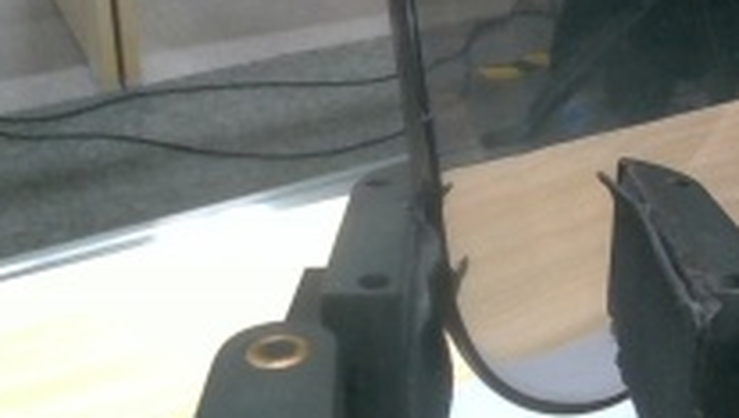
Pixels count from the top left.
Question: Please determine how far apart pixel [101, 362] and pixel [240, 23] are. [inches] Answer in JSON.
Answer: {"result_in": 57.7}

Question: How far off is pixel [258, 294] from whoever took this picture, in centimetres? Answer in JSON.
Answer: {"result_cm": 25.4}

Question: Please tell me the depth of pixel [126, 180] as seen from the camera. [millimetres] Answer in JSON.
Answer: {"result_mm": 1259}

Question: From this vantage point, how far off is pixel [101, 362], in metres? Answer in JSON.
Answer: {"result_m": 0.231}

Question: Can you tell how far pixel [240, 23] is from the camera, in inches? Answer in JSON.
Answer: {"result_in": 63.8}

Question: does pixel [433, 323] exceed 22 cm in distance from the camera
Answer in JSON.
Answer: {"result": false}

